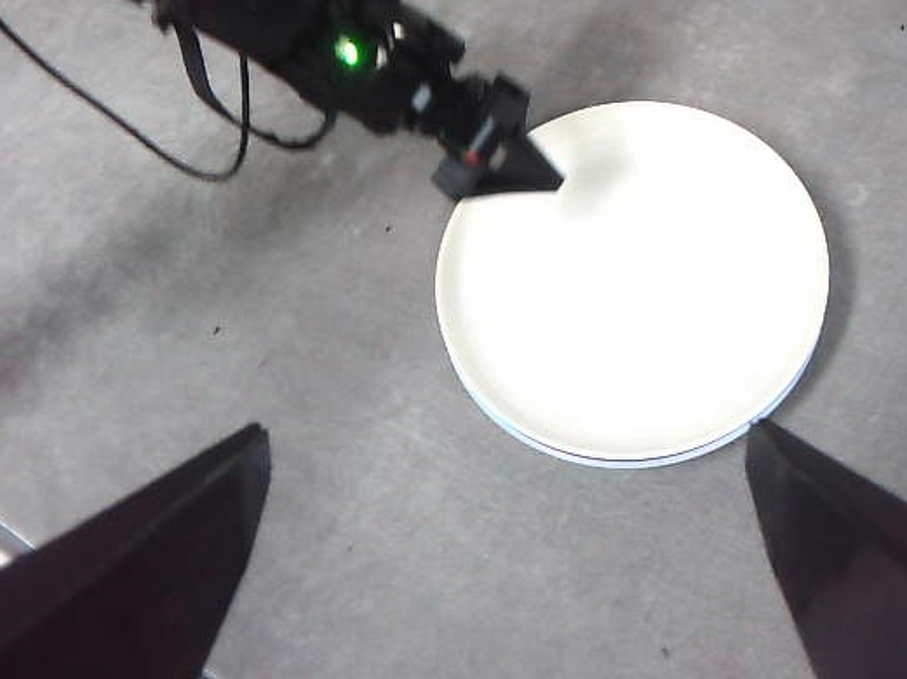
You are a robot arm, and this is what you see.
- Am I, at my fingertips, closer than 400 mm to the white plate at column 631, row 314?
- Yep.
